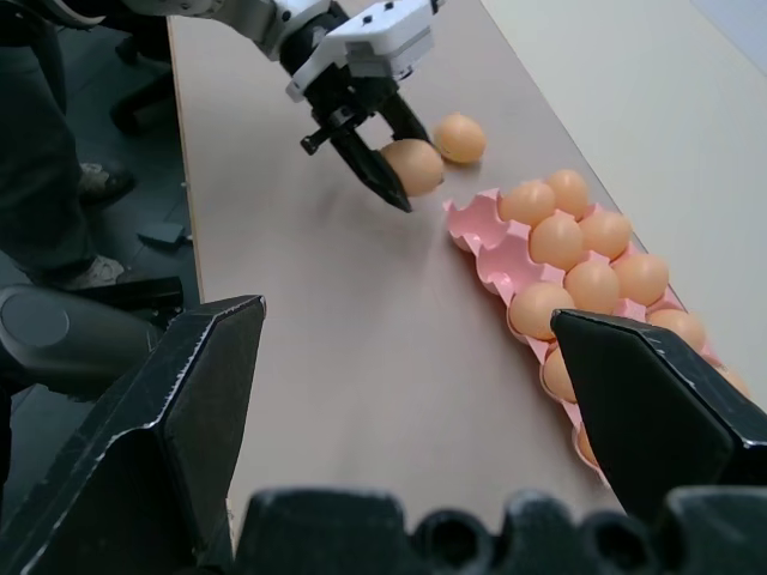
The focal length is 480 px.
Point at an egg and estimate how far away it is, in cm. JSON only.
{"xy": [531, 308], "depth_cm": 31.4}
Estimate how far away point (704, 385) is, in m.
0.064
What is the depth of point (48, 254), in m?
0.899
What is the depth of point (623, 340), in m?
0.077
